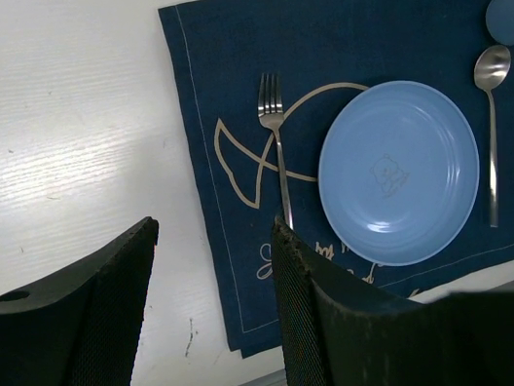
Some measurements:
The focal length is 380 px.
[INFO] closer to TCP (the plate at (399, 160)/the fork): The fork
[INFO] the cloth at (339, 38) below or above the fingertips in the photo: Above
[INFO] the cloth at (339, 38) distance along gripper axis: 29.6 centimetres
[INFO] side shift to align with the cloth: 12.5 centimetres right
